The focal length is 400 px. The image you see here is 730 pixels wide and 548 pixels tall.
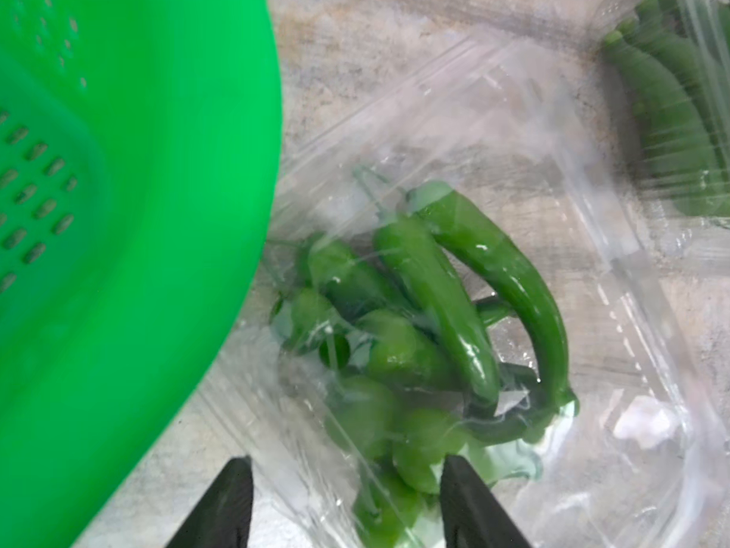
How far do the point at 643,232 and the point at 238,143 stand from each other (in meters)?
0.248

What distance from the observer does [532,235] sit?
0.665ft

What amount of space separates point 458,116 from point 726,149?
0.128m

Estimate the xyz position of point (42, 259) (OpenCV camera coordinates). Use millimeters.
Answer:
(-103, -5, 123)

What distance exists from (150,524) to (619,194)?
0.262 meters

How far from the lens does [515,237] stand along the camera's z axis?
199mm

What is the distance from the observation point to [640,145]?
229mm

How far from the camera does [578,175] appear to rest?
0.702ft

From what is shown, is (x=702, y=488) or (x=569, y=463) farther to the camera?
(x=702, y=488)

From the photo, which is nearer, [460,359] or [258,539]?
[460,359]

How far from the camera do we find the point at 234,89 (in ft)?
0.191

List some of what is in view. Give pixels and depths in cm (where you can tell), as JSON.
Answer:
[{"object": "clear container", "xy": [649, 401]}, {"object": "small green peppers", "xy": [434, 303], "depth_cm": 12.6}]

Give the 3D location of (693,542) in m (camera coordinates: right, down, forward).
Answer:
(0.194, 0.148, 0.251)

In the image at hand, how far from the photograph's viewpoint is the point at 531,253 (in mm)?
202

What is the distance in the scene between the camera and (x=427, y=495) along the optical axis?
123 millimetres

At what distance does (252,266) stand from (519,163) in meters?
0.174

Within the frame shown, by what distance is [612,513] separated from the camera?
0.740 feet

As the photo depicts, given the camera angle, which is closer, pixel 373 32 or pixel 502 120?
pixel 373 32
